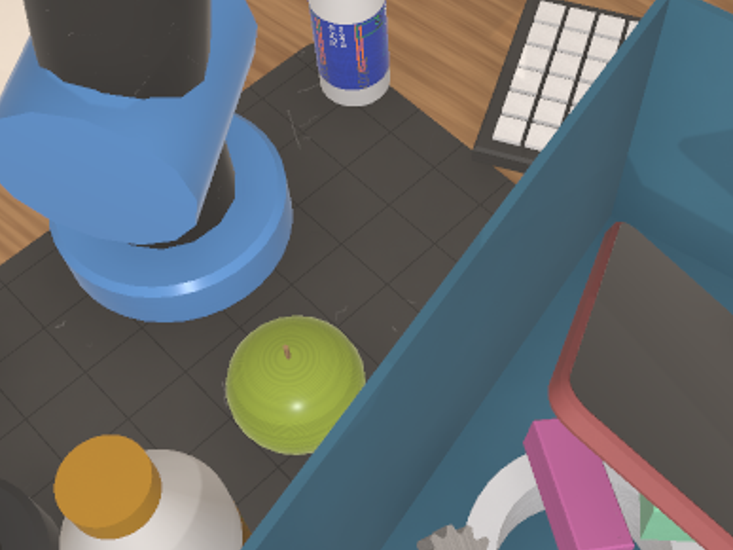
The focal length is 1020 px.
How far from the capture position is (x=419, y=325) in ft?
1.157

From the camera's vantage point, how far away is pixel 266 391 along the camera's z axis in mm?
466

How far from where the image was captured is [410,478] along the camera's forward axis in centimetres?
45.9

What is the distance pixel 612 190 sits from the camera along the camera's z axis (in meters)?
0.535

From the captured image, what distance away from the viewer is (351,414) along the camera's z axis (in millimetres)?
337

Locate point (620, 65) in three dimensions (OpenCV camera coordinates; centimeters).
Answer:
(10.3, -8.5, 41.0)

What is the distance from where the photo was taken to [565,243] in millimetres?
496

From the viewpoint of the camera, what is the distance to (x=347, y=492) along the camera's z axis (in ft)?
1.235

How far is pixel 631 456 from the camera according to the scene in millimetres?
258

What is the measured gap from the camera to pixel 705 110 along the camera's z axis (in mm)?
463
